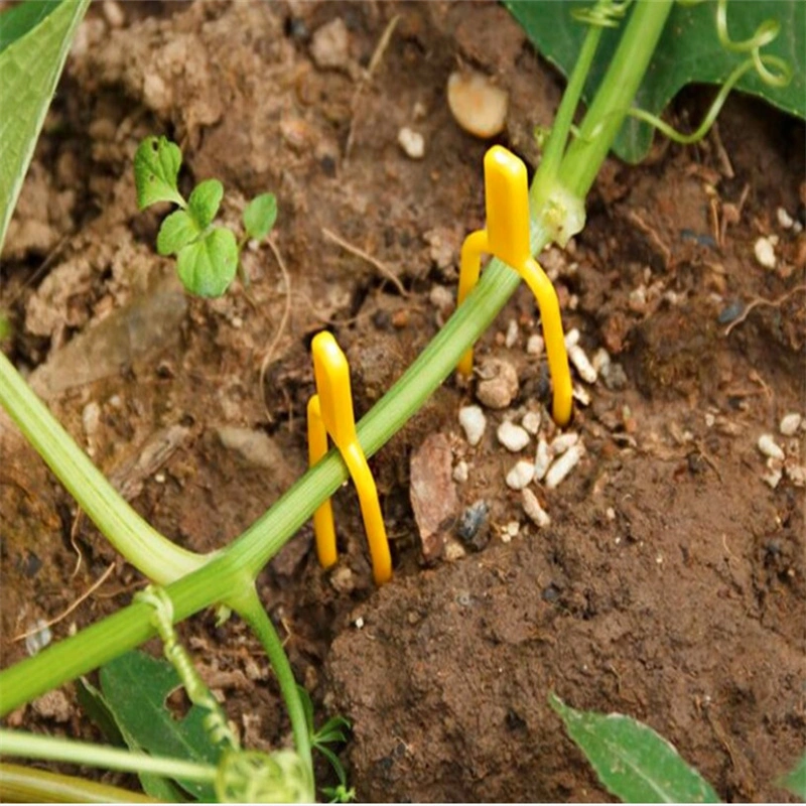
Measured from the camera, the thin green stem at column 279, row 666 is fifty-one centimetres away.
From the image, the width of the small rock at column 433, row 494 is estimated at one centimetre.
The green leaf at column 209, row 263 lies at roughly fifty-three centimetres from the camera.
